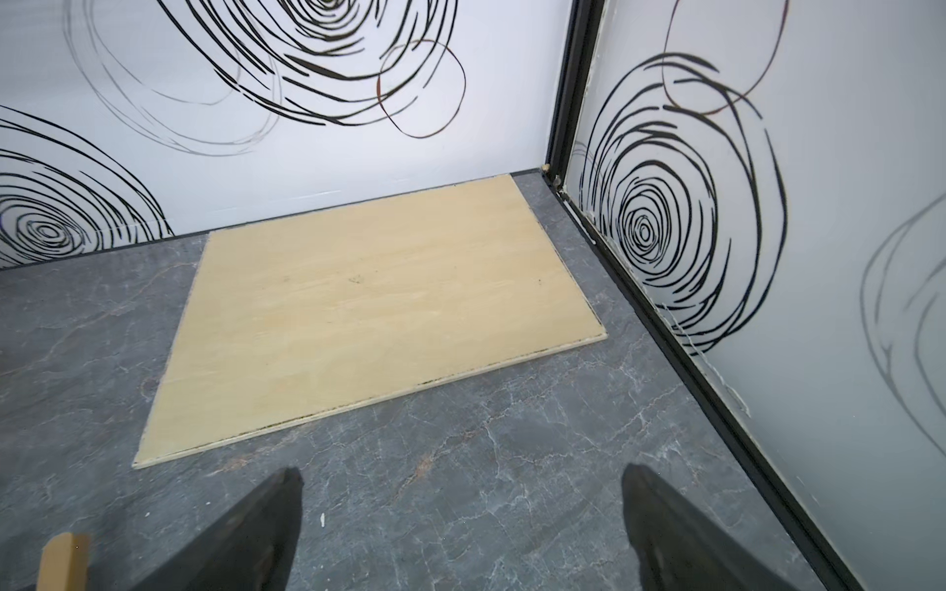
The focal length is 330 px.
Operator: Question for the scene: gripper goes 400 mm ahead in its facing direction — is the plywood board at 368,316 still beyond it? (yes/no)
Robot: no
Operator: How far apart sideways are the gripper tips and the plywood board at 368,316, and in what direction in mm? A rough figure will do.
Robot: 109 mm left
